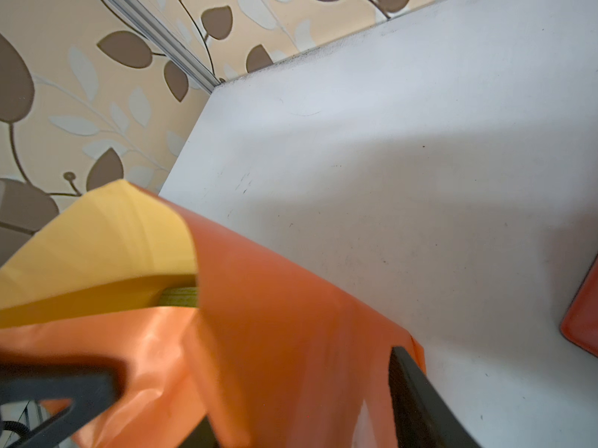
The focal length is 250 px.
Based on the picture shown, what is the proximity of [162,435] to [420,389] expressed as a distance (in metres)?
0.169

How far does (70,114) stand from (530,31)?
0.763 meters

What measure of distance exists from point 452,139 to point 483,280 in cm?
12.7

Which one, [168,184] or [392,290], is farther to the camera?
[168,184]

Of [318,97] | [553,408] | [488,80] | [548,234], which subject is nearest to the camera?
[553,408]

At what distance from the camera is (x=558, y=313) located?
0.136 m

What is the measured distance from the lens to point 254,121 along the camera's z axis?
479 millimetres

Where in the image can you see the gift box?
(179, 298)

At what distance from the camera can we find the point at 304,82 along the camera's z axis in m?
0.430

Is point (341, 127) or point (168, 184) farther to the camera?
point (168, 184)

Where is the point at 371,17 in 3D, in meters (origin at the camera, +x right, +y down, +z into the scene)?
(0.119, -0.316, 0.390)

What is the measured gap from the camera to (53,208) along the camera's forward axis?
565 mm

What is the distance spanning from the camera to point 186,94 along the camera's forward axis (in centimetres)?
70.9

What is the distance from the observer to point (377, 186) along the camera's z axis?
25.4cm

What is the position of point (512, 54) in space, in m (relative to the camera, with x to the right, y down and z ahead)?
(0.206, -0.154, 0.214)

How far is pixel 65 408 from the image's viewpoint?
154 millimetres

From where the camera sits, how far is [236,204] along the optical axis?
40.7 cm

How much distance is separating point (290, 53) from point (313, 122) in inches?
9.96
